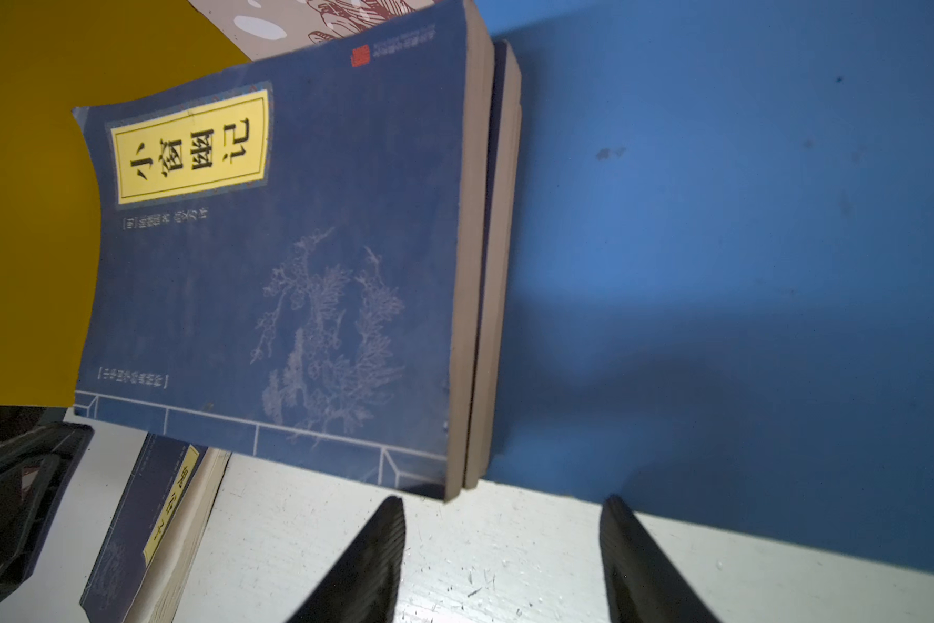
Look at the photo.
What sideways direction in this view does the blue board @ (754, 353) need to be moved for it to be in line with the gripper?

left

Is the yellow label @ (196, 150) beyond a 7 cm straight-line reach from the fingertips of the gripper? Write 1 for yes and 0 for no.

1

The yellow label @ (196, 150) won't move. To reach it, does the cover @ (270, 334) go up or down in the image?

up

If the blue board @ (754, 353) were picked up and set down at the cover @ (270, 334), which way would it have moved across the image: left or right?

left

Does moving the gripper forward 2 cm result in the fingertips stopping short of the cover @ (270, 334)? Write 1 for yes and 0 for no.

1

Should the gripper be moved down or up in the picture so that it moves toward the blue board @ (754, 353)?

up

